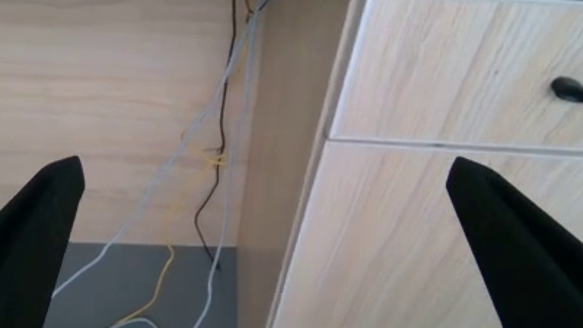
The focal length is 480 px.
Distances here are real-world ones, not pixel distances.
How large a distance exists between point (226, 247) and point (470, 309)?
79.4cm

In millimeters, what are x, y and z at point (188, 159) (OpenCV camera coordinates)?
(-233, -8, 1084)

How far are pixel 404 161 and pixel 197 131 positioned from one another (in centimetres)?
68.1

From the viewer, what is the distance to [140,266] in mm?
1223

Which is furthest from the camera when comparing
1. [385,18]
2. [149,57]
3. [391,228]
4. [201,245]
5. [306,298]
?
[201,245]

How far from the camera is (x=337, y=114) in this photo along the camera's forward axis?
0.382 meters

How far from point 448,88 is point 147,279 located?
3.342 ft

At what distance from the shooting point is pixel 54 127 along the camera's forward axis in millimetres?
995

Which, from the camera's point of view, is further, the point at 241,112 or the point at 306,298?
the point at 241,112

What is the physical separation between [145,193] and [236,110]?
33.8 centimetres

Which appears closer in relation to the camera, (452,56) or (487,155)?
(452,56)

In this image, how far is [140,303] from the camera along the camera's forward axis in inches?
45.52

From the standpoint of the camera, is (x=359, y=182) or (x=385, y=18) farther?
(x=359, y=182)

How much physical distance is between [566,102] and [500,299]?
335 millimetres

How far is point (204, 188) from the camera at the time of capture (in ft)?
3.774

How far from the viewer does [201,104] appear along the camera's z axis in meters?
0.987

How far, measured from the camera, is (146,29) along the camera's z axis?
86.8 centimetres

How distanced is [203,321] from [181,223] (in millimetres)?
253

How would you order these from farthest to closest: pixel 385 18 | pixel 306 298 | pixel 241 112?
1. pixel 241 112
2. pixel 306 298
3. pixel 385 18

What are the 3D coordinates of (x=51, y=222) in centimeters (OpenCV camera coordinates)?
(-5.4, 1.3, 10.4)

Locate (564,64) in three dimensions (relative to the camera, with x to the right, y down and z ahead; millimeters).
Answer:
(191, -69, 372)

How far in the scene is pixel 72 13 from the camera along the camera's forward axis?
83.6 cm

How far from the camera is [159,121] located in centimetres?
100.7
